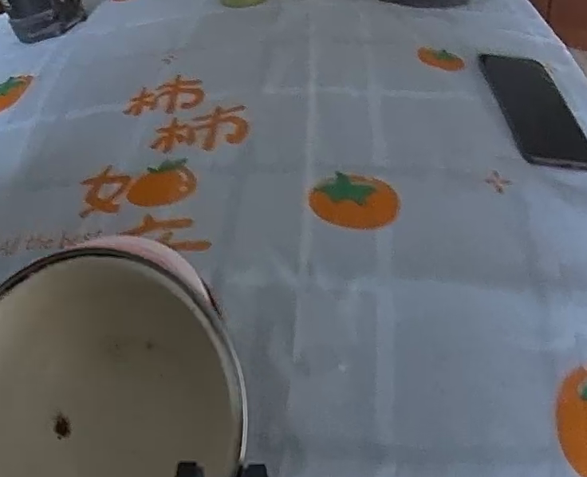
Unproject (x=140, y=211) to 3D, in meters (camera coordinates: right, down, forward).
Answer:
(-0.116, -0.023, 0.365)

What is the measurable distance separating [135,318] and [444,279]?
0.211 meters

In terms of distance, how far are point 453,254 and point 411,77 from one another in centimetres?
21.7

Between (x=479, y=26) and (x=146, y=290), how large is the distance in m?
0.550

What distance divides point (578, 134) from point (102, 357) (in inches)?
16.82

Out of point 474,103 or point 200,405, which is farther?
point 474,103

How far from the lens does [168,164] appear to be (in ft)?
1.305

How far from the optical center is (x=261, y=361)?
0.278 m

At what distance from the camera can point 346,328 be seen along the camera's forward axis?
0.288 meters

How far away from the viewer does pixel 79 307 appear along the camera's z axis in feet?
0.527

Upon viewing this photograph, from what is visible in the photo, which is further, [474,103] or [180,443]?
[474,103]

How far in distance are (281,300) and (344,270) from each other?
0.046m

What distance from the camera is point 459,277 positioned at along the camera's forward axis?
1.006ft

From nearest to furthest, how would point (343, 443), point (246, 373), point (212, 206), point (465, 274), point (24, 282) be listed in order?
point (24, 282), point (343, 443), point (246, 373), point (465, 274), point (212, 206)

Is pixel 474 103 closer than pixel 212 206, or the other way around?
pixel 212 206

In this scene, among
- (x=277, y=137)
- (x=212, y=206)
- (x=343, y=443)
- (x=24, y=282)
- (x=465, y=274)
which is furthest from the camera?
(x=277, y=137)

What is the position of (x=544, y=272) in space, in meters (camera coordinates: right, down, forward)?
(0.173, 0.014, 0.306)

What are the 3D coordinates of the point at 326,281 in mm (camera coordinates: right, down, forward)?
(21, 27, 310)

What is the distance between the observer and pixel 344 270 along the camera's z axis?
0.315m

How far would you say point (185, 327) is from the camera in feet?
0.498

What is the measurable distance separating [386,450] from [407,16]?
1.656ft

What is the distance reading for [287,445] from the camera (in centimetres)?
24.5

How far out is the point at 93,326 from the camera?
16.4 cm
